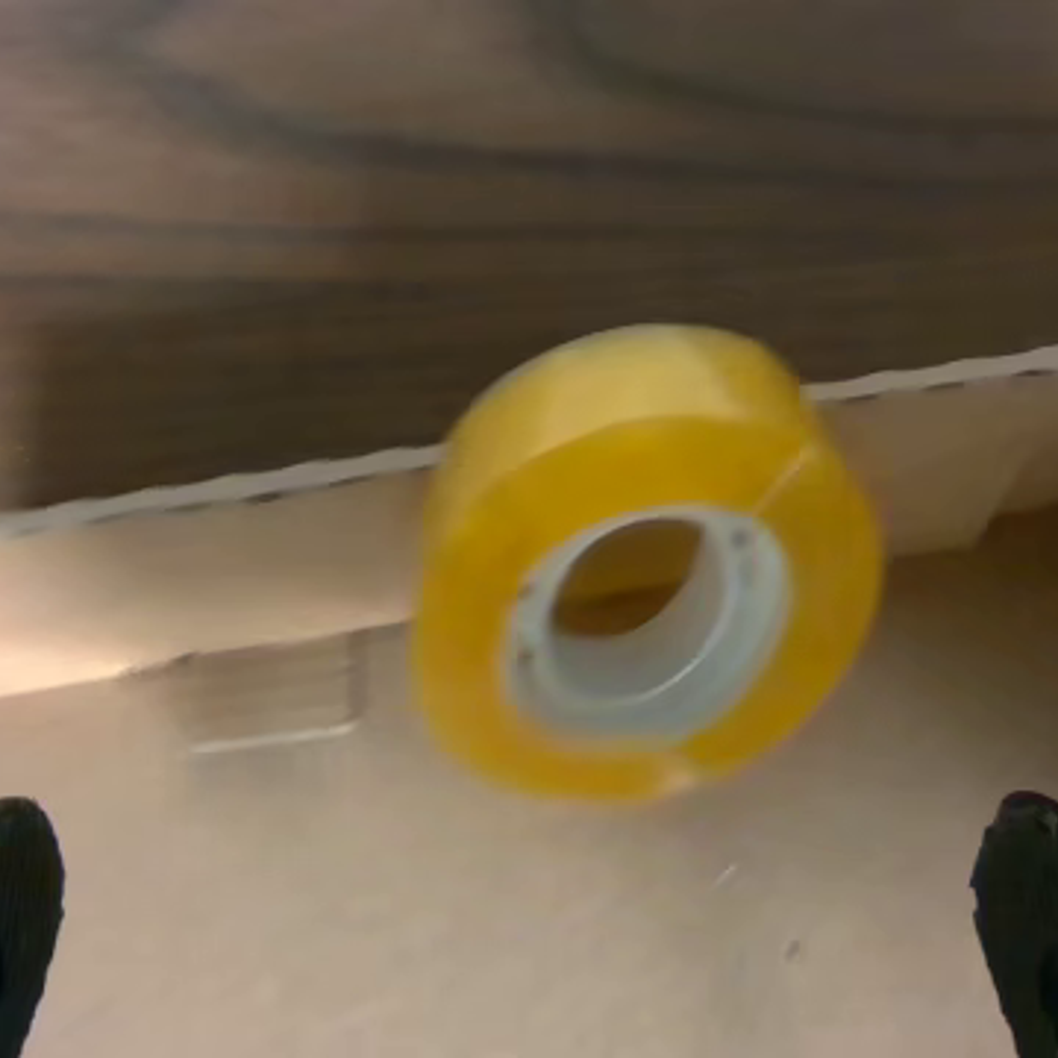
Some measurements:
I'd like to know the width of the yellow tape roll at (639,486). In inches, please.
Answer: 1.9 inches
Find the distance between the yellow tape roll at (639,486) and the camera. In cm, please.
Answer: 9.4 centimetres
